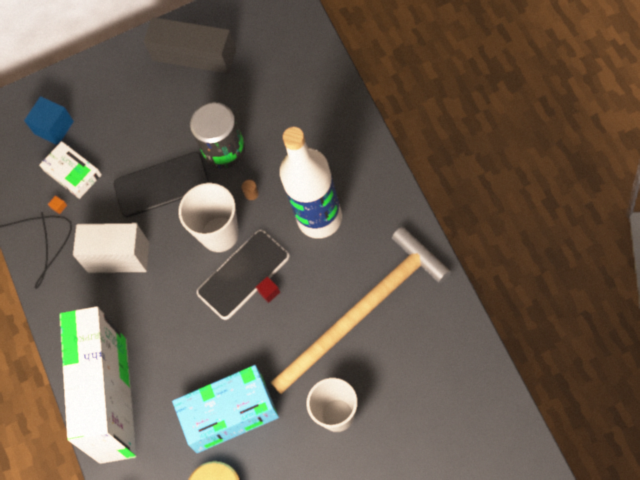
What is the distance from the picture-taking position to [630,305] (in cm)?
268.4

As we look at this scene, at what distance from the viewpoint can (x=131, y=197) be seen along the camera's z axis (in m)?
2.157

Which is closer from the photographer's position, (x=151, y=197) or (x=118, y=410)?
(x=118, y=410)

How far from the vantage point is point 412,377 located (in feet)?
6.498

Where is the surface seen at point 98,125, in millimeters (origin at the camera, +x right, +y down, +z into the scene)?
(-395, -204, 2229)

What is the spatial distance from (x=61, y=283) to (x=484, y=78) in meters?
1.244

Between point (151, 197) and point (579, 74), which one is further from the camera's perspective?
point (579, 74)

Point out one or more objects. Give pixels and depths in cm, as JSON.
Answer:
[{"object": "phone", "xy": [242, 274], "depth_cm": 207.6}, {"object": "bottle", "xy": [309, 187], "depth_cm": 191.5}]

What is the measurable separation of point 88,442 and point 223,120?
1.875 ft

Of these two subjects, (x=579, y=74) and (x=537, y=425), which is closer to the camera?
(x=537, y=425)

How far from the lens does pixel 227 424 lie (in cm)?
192.6

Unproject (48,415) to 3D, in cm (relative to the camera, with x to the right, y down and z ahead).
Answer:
(-59.9, 38.7, 275.9)

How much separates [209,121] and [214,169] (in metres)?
0.116

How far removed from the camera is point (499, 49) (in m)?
2.960

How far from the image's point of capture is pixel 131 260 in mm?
2062

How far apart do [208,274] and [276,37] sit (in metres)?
0.463

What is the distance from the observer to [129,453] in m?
1.963

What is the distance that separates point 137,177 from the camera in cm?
217.0
